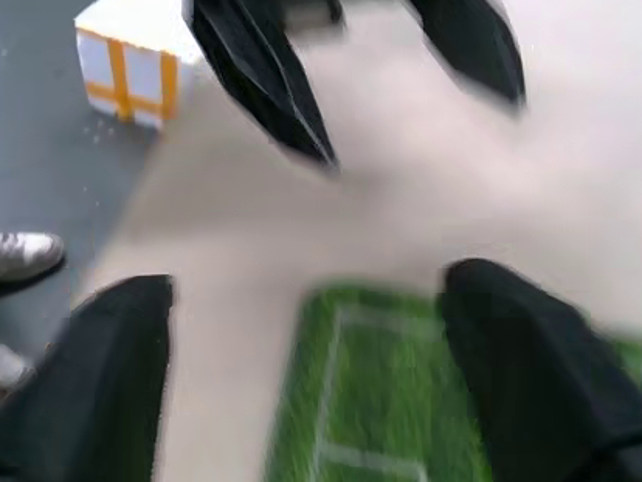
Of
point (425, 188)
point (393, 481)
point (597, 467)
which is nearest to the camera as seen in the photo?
point (597, 467)

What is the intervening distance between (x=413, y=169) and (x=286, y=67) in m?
0.106

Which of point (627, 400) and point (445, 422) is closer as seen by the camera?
point (627, 400)

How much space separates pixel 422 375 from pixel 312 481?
0.049 meters

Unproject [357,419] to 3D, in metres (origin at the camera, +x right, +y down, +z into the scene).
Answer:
(0.011, 0.054, 0.186)

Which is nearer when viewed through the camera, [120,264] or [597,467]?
[597,467]

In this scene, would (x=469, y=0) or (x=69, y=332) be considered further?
(x=469, y=0)

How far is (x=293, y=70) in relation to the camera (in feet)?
0.574

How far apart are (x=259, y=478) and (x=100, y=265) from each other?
0.321 ft

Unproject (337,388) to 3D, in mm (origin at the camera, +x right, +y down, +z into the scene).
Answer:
(5, 46, 193)

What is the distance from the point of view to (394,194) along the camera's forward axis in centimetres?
25.5

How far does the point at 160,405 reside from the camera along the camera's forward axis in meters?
0.089

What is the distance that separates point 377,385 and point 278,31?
112 mm

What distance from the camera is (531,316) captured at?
7.7cm

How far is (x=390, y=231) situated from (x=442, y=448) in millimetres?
88

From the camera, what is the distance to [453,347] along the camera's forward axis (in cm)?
10.1

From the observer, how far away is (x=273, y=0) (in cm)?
19.9

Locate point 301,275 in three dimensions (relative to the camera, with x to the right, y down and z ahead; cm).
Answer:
(-0.7, 1.2, 22.4)

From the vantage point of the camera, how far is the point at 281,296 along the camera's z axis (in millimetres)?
217

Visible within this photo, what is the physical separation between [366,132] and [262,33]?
0.110 meters

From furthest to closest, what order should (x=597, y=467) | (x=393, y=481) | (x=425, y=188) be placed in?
(x=425, y=188) → (x=393, y=481) → (x=597, y=467)

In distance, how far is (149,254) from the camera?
0.226m

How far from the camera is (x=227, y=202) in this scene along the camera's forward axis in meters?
0.247
